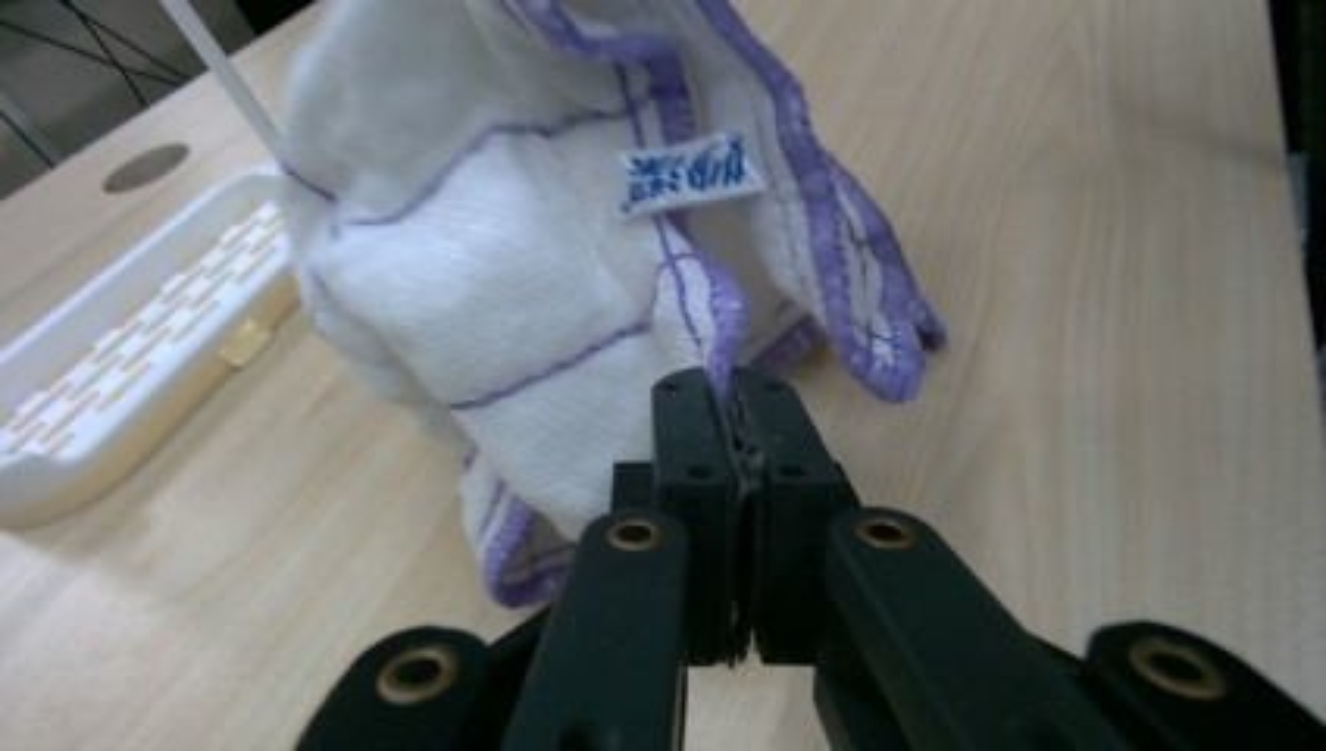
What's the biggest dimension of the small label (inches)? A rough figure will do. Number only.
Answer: 1
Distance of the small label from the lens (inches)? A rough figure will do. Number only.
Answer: 5
